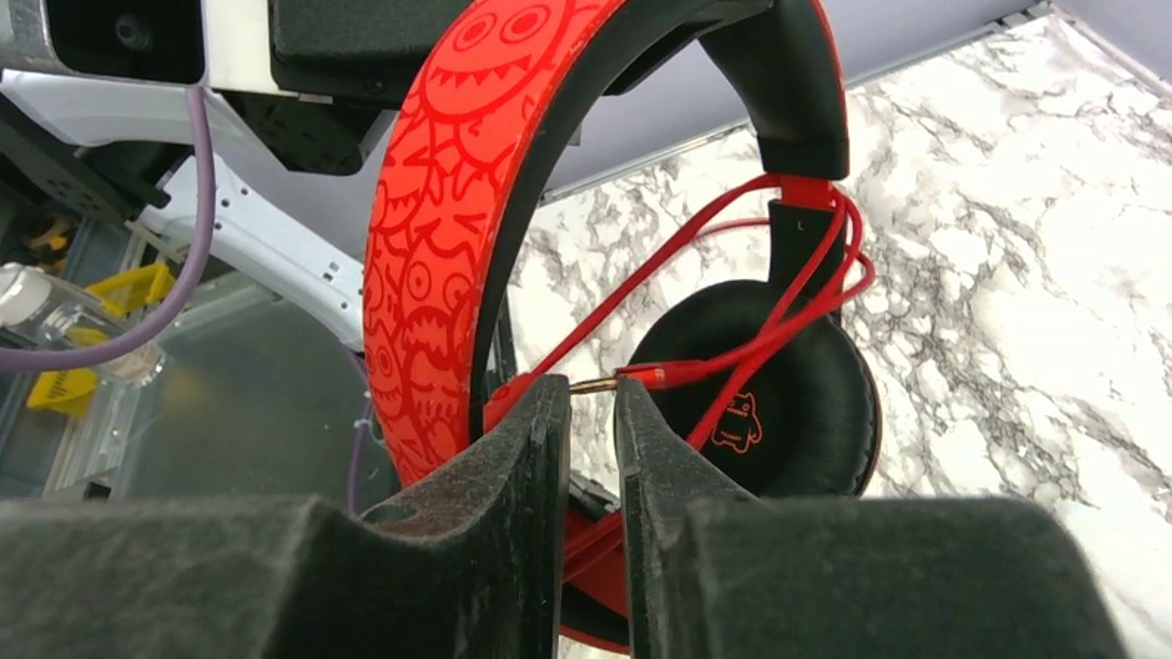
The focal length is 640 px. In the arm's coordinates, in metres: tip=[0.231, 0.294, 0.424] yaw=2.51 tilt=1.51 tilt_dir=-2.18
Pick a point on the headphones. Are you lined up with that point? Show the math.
Headphones: at (578, 24)
Where the gripper would land if lowered straight down: (592, 389)
Error right in the picture ~ 0.021 m (measured parallel to the ground, though from here the point appears left of the landing spot)
Error up in the picture ~ 0.024 m
Picture right, in the arm's axes = (cos(yaw), sin(yaw)) = (cos(2.51), sin(2.51)) = (-0.807, 0.590)
Picture up, in the arm's axes = (-sin(yaw), cos(yaw)) = (-0.590, -0.807)
Move = error right * picture right + error up * picture up = 0.021 * (-0.807, 0.590) + 0.024 * (-0.590, -0.807) = (-0.031, -0.007) m
Goal = tip + move = (0.231, 0.294) + (-0.031, -0.007) = (0.200, 0.287) m
Distance to move = sqrt((-0.031)**2 + (-0.007)**2) = 0.032 m
Lined up (within 0.02 m)? 0.032 >= 0.02, so no
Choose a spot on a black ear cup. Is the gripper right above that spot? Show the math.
Black ear cup: at (797, 436)
Where the gripper would land if lowered straight down: (592, 389)
Error right in the picture ~ 0.044 m
Error up in the picture ~ 0.012 m (measured parallel to the ground, though from here the point appears below the landing spot)
Picture right, in the arm's axes = (cos(yaw), sin(yaw)) = (cos(2.51), sin(2.51)) = (-0.807, 0.590)
Picture up, in the arm's axes = (-sin(yaw), cos(yaw)) = (-0.590, -0.807)
Move = error right * picture right + error up * picture up = 0.044 * (-0.807, 0.590) + 0.012 * (-0.590, -0.807) = (-0.043, 0.016) m
Goal = tip + move = (0.231, 0.294) + (-0.043, 0.016) = (0.188, 0.310) m
Distance to move = sqrt((-0.043)**2 + 0.016**2) = 0.046 m
Lined up (within 0.02 m)? 0.046 >= 0.02, so no
